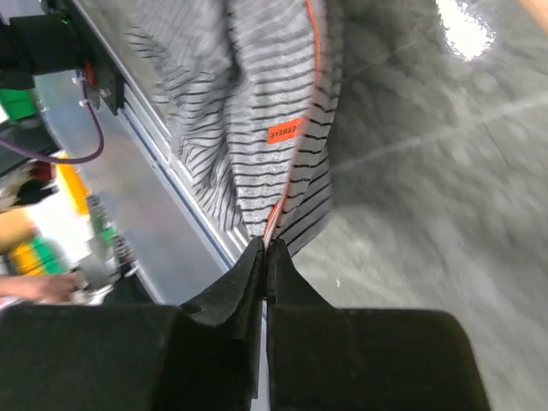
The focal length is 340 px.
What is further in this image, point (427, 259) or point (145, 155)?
point (145, 155)

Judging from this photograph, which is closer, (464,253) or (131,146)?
(464,253)

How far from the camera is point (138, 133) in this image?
408 millimetres

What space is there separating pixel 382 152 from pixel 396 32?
0.055m

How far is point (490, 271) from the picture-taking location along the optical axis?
0.506 feet

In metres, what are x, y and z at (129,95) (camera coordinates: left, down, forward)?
(0.173, -0.124, 0.383)

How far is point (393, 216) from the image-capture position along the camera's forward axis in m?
0.182

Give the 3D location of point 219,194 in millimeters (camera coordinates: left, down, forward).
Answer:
(48, -7, 265)

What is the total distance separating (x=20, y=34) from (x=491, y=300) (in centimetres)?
49.0

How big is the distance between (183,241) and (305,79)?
0.352 meters

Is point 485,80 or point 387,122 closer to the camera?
point 485,80

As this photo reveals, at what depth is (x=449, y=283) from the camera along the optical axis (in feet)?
0.570

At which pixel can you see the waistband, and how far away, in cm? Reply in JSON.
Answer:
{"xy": [276, 224], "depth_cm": 14.8}

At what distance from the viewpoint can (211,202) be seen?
0.907 ft

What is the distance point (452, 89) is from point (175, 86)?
181mm

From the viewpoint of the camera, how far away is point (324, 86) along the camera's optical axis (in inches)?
5.91

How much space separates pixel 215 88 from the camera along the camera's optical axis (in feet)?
0.662

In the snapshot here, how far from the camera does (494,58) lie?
0.119 m
